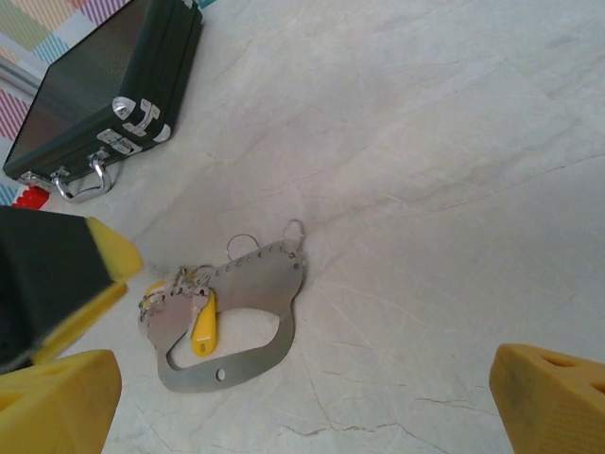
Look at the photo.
If the photo were cut along a vertical line running between the small yellow-headed key @ (204,325) and the curved silver handle @ (95,191), which piece would hold the curved silver handle @ (95,191), the right or left one? Left.
If the curved silver handle @ (95,191) slides left in the image, does the sideways gap between it and the small yellow-headed key @ (204,325) get smaller? No.
Moving at the same steady speed straight from the camera, which could the gripper reach first, the small yellow-headed key @ (204,325) or the curved silver handle @ (95,191)? The small yellow-headed key.
